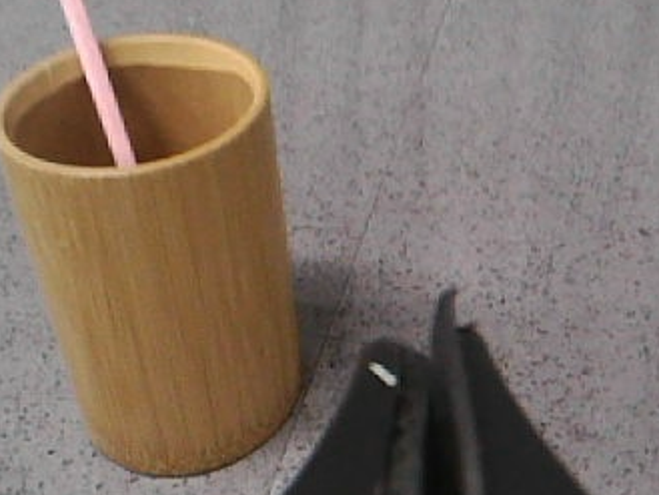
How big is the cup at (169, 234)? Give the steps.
Real size ~ 14.9 cm
Endpoints: (108, 40), (239, 457)
Size in pixels = sqrt((239 - 108)**2 + (457 - 40)**2) = 437 px
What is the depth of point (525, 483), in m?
0.081
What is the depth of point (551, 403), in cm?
36.3
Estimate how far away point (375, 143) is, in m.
0.504
